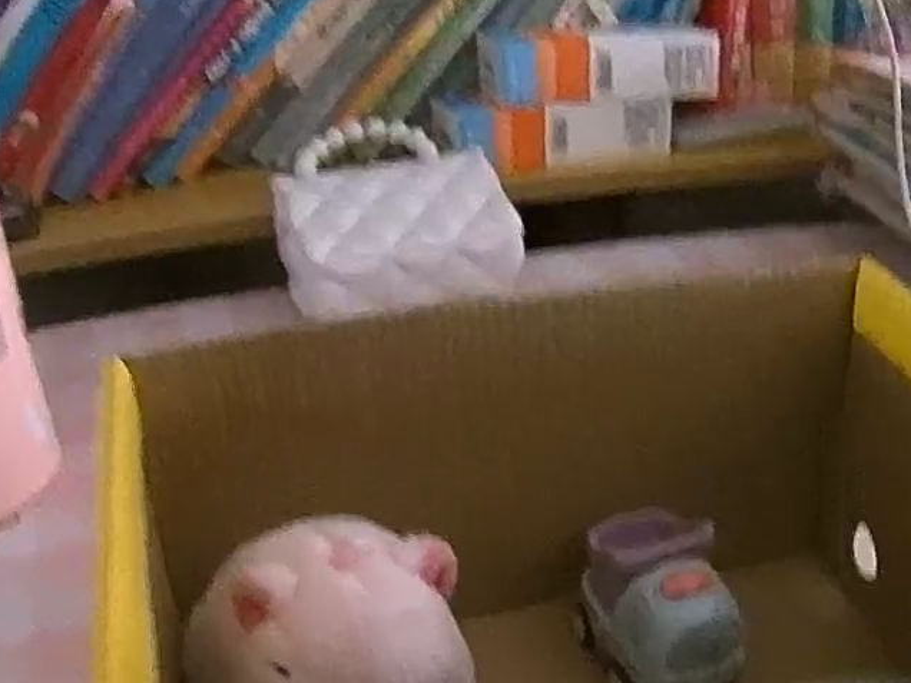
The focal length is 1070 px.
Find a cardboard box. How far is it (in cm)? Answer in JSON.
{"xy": [497, 421], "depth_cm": 32.4}
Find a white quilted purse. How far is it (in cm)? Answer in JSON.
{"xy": [397, 228], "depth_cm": 54.3}
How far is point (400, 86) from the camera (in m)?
0.64
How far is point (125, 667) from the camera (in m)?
0.20
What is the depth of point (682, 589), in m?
0.32
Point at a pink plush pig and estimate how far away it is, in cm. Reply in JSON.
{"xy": [333, 643], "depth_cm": 23.5}
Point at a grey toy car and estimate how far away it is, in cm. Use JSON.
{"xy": [662, 614], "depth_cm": 31.2}
